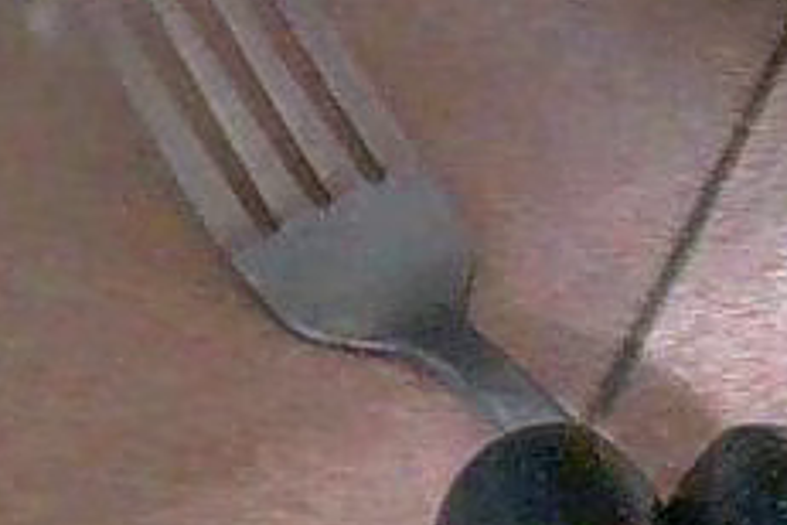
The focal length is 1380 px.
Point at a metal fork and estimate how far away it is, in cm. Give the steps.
Location: (304, 182)
Edges: (198, 211), (370, 89)
Size in the image = √((370 − 198)² + (211 − 89)²) = 211 px
Physical size ≈ 2.3 cm
Depth = focal length × physical size ÷ size in the image = 1380 × 2.3 ÷ 211 = 15.0 cm
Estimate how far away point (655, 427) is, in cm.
12.0
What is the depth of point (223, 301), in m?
0.131
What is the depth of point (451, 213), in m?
0.136
